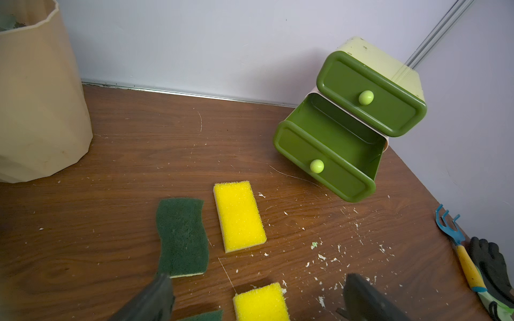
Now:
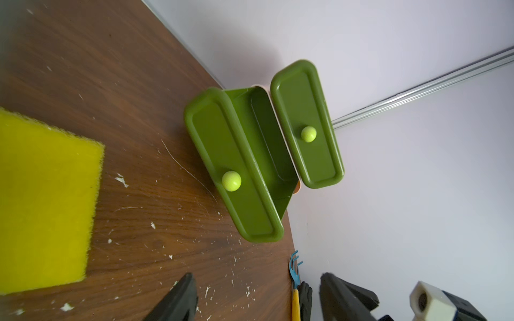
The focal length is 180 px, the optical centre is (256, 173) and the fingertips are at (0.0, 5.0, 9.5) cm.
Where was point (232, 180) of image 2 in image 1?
[317, 165]
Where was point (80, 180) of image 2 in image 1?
[248, 199]
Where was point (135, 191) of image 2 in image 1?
[269, 198]
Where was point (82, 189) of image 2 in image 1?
[250, 202]
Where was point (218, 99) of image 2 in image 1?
[286, 126]
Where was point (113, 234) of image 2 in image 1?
[269, 221]
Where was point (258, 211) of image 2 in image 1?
[346, 177]
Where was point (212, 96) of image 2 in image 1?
[282, 126]
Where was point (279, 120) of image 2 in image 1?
[337, 104]
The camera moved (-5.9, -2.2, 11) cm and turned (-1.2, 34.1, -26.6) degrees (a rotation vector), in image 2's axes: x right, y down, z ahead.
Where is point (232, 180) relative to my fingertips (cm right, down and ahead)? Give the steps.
In image 1: (317, 165)
Lens distortion: small
Corrected for the turn = (317, 165) rotated by (1.2, -34.1, 26.6) degrees = (208, 164)
Disparity in x = 208 − 232 = -24 px
Pixels from centre = 208 − 256 = -48 px
Depth = (focal length × move right − pixels from centre × move ahead) ÷ disparity = (180 × (-5.9) − (-48) × 11) ÷ (-24) = (-1062 − (-528)) ÷ (-24) = -534 ÷ (-24) = 22.2 cm
Right of the camera = (x − centre x) × depth ÷ focal length = (232 − 256) × 22.2 ÷ 180 = -3.0 cm
Down from the camera = (y − centre y) × depth ÷ focal length = (180 − 173) × 22.2 ÷ 180 = 0.9 cm
From the fingertips = (right, down, depth) − fingertips = (-3.0, 0.9, 22.2) − (0.0, 5.0, 9.5) = (-3.0, -4.1, 12.7) cm
Is that point where the fingertips would close? no
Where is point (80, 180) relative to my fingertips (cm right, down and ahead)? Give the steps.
In image 1: (248, 199)
Lens distortion: small, but non-square pixels can throw off triangulation
Depth ≈ 15.7 cm
Right of the camera = (x − centre x) × depth ÷ focal length = (80 − 256) × 15.7 ÷ 180 = -15.4 cm
Down from the camera = (y − centre y) × depth ÷ focal length = (180 − 173) × 15.7 ÷ 180 = 0.6 cm
From the fingertips = (right, down, depth) − fingertips = (-15.4, 0.6, 15.7) − (0.0, 5.0, 9.5) = (-15.4, -4.4, 6.2) cm
Is that point where the fingertips would close? no
